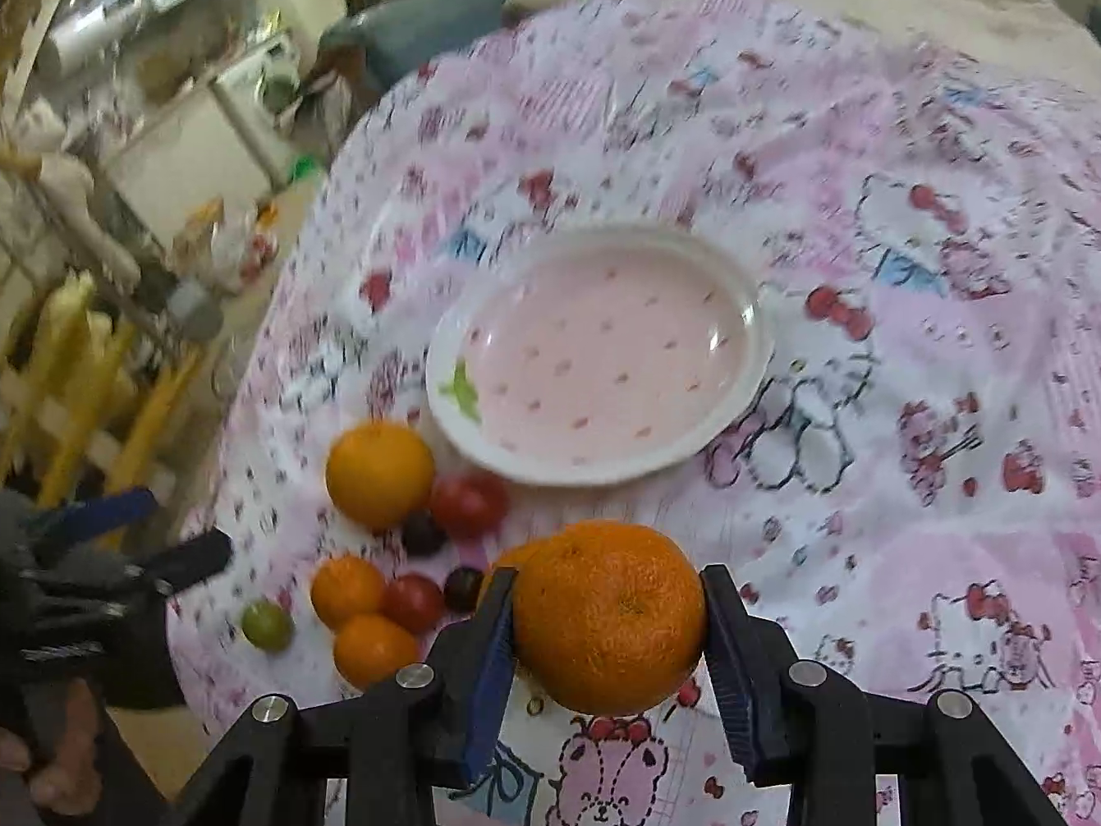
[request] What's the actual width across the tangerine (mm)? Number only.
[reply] 40
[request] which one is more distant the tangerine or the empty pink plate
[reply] empty pink plate
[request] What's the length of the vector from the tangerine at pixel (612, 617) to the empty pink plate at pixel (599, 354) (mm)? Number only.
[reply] 229
